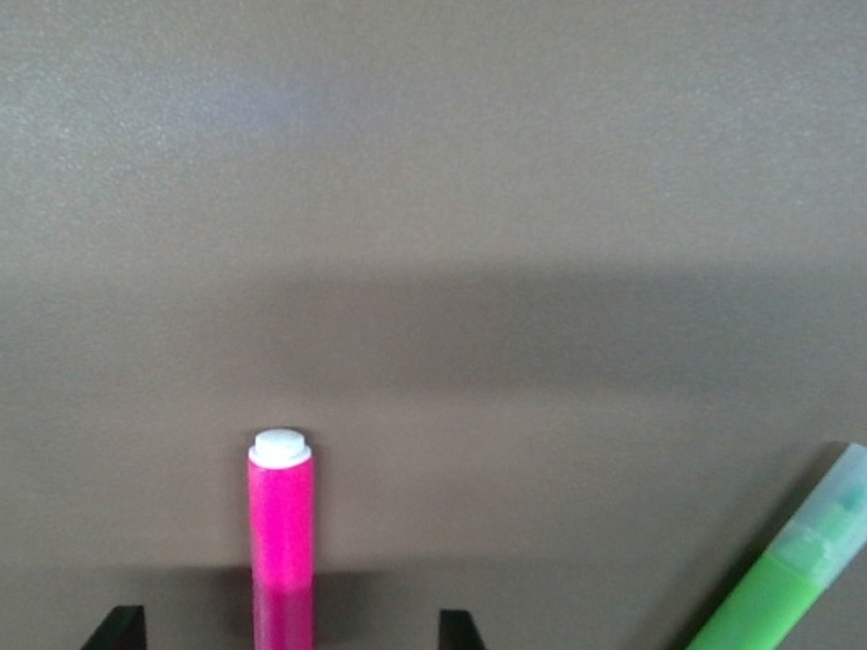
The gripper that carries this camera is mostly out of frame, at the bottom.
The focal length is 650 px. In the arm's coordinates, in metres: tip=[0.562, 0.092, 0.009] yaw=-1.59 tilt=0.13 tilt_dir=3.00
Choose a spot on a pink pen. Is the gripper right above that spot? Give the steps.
Pink pen: pixel (279, 609)
Where the gripper would land: (297, 637)
Offset right in the image ≈ -0.004 m
Offset up in the image ≈ 0.009 m
Image right, in the arm's axes = (cos(yaw), sin(yaw)) = (cos(-1.59), sin(-1.59)) = (-0.019, -1.000)
Image up, in the arm's axes = (-sin(yaw), cos(yaw)) = (1.000, -0.019)
Move = offset right × image right + offset up × image up = -0.004 × (-0.019, -1.000) + 0.009 × (1.000, -0.019) = (0.009, 0.004) m
Goal = tip + move = (0.562, 0.092) + (0.009, 0.004) = (0.571, 0.096) m
Length of the move = √(0.009² + 0.004²) = 0.010 m
Lined up (within 0.02 m)? 0.010 < 0.02, so yes
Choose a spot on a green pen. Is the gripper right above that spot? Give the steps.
Green pen: pixel (772, 609)
Where the gripper would land: (297, 637)
Offset right in the image ≈ 0.122 m
Offset up in the image ≈ 0.005 m
Image right, in the arm's axes = (cos(yaw), sin(yaw)) = (cos(-1.59), sin(-1.59)) = (-0.019, -1.000)
Image up, in the arm's axes = (-sin(yaw), cos(yaw)) = (1.000, -0.019)
Move = offset right × image right + offset up × image up = 0.122 × (-0.019, -1.000) + 0.005 × (1.000, -0.019) = (0.003, -0.122) m
Goal = tip + move = (0.562, 0.092) + (0.003, -0.122) = (0.565, -0.030) m
Length of the move = √(0.003² + (-0.122)²) = 0.122 m
Lined up (within 0.02 m)? 0.122 ≥ 0.02, so no
